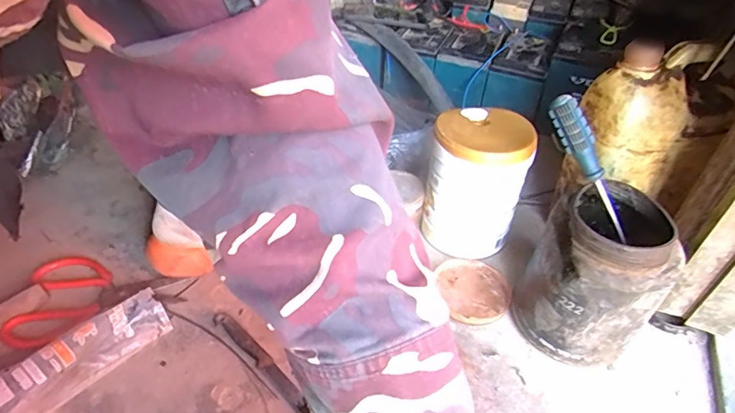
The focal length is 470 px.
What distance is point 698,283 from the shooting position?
514 mm

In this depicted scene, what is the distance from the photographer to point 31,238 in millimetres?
655

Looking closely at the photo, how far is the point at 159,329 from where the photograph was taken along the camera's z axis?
544 millimetres

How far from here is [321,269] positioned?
233 millimetres

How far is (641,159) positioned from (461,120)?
219 mm

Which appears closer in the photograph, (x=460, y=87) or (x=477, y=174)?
(x=477, y=174)

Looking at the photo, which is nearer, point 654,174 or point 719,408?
point 719,408

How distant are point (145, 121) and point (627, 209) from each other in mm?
494

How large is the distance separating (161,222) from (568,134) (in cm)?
48.4

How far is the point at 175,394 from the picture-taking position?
50.0cm

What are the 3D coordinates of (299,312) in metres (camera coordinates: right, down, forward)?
(-0.035, 0.055, 0.243)

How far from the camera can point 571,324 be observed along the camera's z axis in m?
0.48

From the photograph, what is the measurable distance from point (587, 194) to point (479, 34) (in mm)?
523

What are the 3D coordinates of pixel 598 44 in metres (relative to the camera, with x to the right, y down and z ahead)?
(0.396, -0.279, 0.806)

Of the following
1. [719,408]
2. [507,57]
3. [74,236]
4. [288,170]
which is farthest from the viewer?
[507,57]

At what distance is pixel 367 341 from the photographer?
239 millimetres

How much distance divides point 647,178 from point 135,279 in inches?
26.39

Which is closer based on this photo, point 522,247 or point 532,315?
point 532,315

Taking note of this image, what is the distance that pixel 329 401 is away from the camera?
0.856ft

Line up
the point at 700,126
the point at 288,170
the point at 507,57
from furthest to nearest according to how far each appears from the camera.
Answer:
the point at 507,57
the point at 700,126
the point at 288,170

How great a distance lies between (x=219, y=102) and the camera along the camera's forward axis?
23.2cm

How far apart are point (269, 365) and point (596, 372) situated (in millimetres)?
365

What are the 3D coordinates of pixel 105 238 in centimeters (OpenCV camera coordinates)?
(-37.1, 4.5, 66.6)
